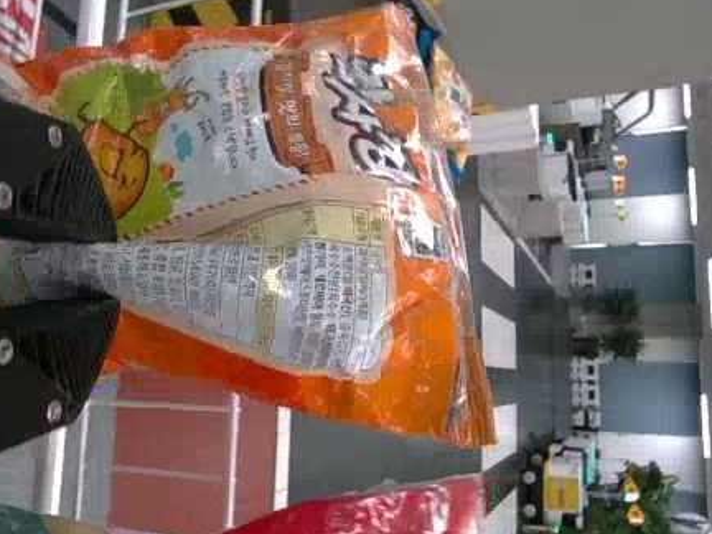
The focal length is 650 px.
Is the spot at pixel [129, 332] nearer the camera than the spot at pixel [487, 323], or is it the reverse?
the spot at pixel [129, 332]
the depth at the spot at pixel [689, 78]?
about 1794 mm
Tell me how far into the scene the spot at pixel [154, 261] sits, measured from the camera.
about 168 mm
